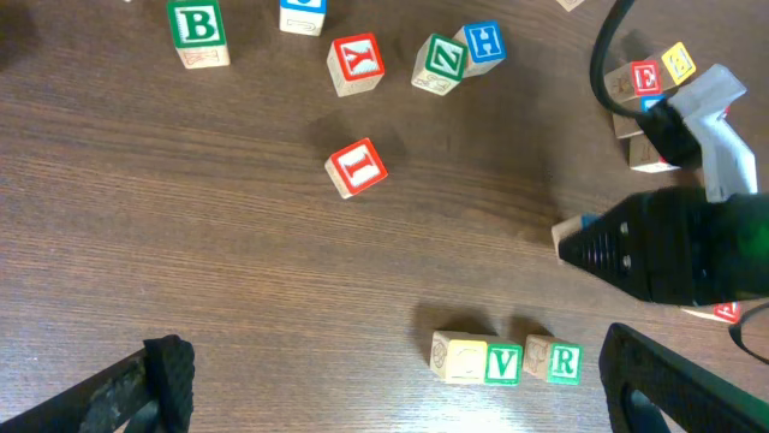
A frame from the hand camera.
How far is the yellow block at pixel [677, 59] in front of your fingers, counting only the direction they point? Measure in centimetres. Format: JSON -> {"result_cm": 30.9}
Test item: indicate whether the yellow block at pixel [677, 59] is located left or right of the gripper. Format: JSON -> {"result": "right"}
